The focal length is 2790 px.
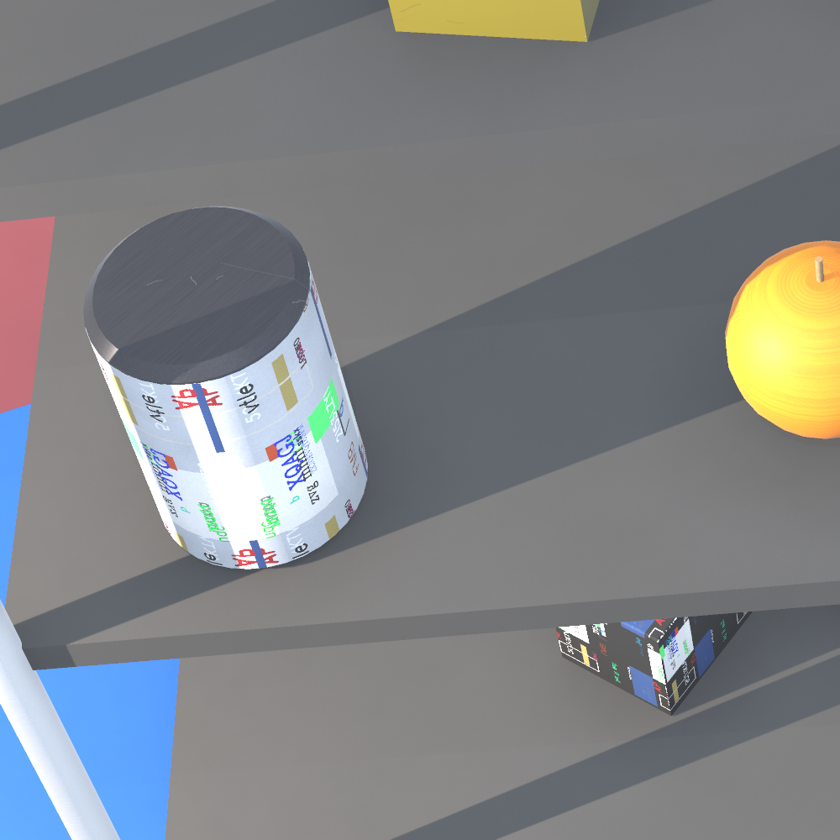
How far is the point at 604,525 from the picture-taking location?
36.95 inches

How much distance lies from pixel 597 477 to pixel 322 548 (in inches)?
3.82

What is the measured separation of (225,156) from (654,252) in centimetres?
28.5

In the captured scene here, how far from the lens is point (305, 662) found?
3.924 ft

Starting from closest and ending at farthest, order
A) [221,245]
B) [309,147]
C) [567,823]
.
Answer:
[309,147] < [221,245] < [567,823]

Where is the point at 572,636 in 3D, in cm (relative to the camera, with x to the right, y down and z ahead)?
(6.3, 8.9, 115.3)

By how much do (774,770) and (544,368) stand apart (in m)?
0.234

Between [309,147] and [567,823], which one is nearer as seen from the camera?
[309,147]

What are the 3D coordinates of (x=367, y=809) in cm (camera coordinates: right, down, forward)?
(-2.2, 16.0, 114.6)

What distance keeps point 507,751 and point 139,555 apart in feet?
0.811

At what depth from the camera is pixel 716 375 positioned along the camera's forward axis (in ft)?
3.183

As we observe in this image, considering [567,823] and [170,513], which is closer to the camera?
[170,513]

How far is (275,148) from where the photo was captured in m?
0.760

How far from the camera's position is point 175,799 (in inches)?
45.83

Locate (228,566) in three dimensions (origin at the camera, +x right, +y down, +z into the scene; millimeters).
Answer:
(-65, 50, 947)

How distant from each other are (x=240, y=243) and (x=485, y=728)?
0.334m

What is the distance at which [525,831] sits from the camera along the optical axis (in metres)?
1.127

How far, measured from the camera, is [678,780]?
44.47 inches

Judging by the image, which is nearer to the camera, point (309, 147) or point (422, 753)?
point (309, 147)

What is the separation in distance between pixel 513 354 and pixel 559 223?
63 mm

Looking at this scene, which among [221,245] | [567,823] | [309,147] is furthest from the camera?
[567,823]

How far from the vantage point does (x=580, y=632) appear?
3.757 ft

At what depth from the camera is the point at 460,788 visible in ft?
3.754
